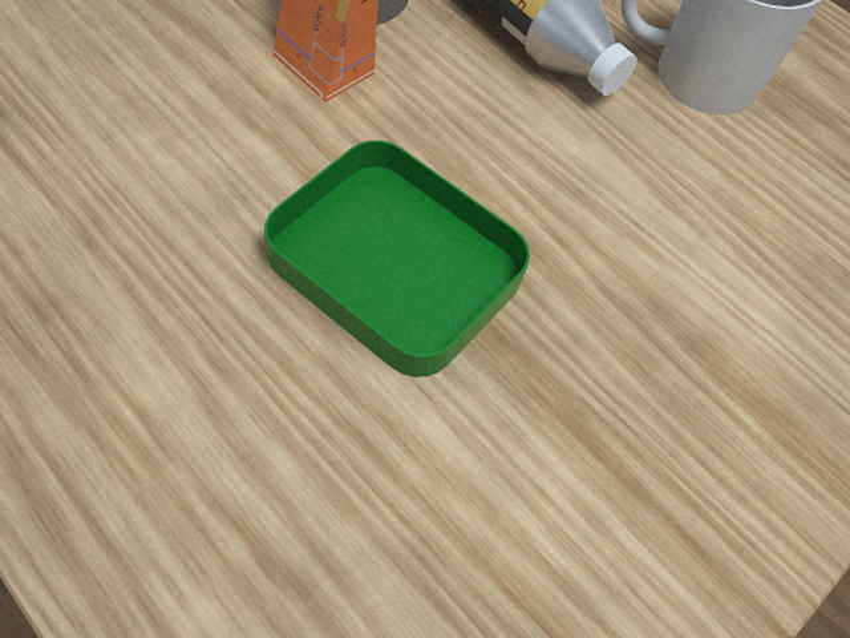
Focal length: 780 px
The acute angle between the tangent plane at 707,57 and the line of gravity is 1 degree.
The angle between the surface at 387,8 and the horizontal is 90 degrees.
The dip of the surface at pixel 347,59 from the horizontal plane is 90 degrees.
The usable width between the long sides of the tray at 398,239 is 3.9 inches.
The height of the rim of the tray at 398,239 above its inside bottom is 0.9 inches.
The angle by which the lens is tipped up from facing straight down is 30 degrees.
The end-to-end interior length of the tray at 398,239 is 4.8 inches.
